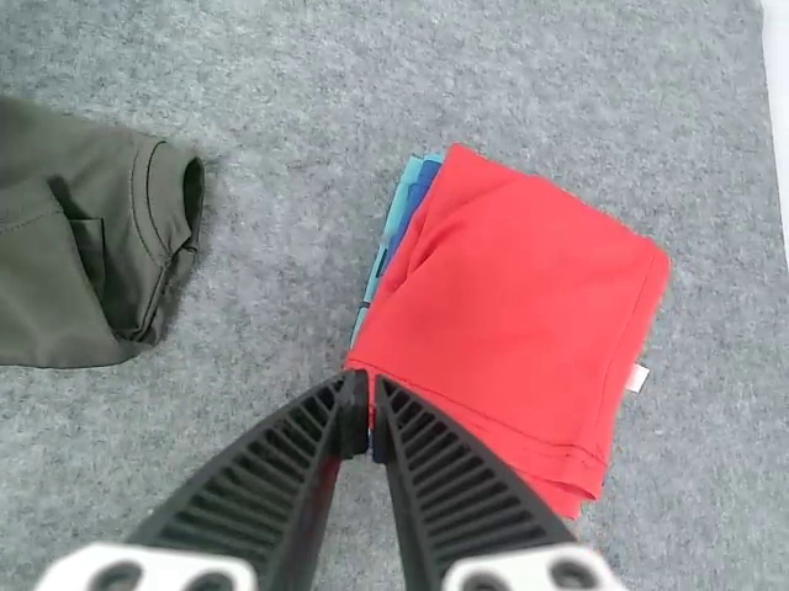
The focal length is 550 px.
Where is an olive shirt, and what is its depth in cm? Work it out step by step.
Position in the image: (74, 246)
Endpoints: (102, 124), (102, 366)
Size in pixels = 366 - 124 = 242 px
Actual size ≈ 13.0 cm
Distance from the camera = focal length · actual size / size in pixels = 550 · 13.0 / 242 = 29.5 cm
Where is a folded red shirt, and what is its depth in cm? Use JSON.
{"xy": [518, 309], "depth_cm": 30.0}
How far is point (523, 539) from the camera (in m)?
0.082
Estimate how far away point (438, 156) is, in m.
0.336
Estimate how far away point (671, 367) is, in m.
0.412
